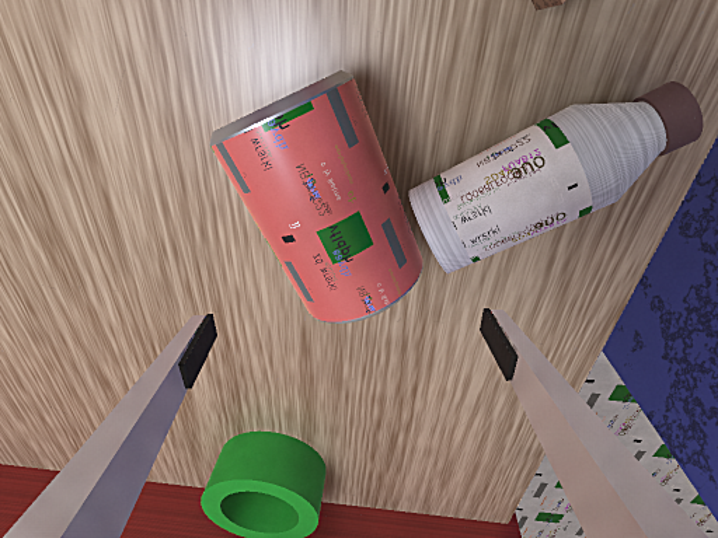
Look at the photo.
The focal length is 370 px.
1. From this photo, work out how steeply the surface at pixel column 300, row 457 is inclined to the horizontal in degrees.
roughly 90°
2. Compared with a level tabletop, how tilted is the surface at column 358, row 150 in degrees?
roughly 56°
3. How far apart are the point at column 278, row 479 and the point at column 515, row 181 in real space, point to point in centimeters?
roughly 31 cm
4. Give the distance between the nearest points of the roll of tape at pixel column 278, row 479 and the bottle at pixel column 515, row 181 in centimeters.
roughly 25 cm
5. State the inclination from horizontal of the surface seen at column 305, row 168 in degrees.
roughly 15°
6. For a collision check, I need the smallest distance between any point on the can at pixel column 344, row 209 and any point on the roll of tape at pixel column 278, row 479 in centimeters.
roughly 20 cm
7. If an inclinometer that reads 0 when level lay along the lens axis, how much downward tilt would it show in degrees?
roughly 59°
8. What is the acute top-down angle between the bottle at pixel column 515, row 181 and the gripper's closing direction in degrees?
roughly 31°
